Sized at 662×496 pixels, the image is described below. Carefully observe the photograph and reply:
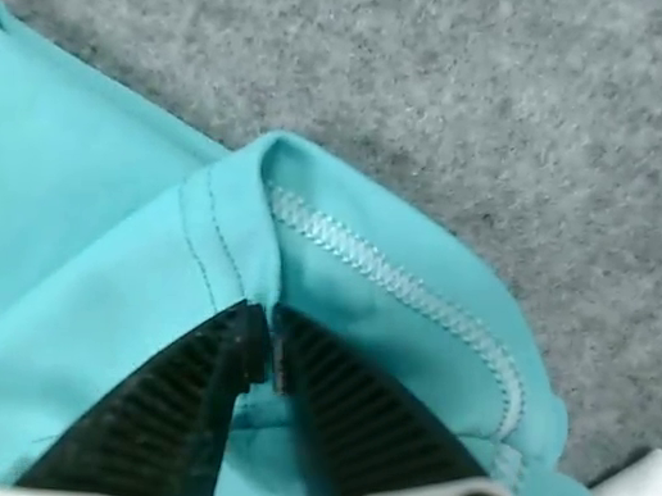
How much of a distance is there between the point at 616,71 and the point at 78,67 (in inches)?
4.52

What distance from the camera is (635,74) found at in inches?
5.20

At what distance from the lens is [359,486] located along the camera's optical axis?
0.09m

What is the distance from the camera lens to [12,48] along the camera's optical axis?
0.357ft

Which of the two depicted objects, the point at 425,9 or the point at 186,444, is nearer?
the point at 186,444

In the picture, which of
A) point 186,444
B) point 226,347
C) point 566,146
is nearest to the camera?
point 186,444

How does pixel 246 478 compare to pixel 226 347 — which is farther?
pixel 246 478

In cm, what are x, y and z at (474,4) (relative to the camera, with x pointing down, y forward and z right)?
(-5.1, 12.4, 3.0)

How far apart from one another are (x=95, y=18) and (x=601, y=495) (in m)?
0.18

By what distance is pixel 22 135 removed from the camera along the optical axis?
0.12 metres

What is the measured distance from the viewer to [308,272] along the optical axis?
13.0 cm

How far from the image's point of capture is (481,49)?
127 mm

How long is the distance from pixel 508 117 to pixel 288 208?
0.177 ft

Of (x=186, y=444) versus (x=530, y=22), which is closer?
(x=186, y=444)

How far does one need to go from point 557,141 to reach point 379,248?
0.05 m

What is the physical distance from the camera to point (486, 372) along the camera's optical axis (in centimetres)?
13.5

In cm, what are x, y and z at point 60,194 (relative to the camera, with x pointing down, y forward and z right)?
(-1.1, 12.1, -5.7)

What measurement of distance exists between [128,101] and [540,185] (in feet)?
0.31

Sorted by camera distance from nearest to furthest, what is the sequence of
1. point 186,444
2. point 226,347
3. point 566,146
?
point 186,444 → point 226,347 → point 566,146

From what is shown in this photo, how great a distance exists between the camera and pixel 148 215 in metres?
0.12

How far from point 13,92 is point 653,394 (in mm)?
175

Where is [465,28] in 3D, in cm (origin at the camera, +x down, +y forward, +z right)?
(-4.7, 12.6, 2.8)

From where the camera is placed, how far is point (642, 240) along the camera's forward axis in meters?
0.15
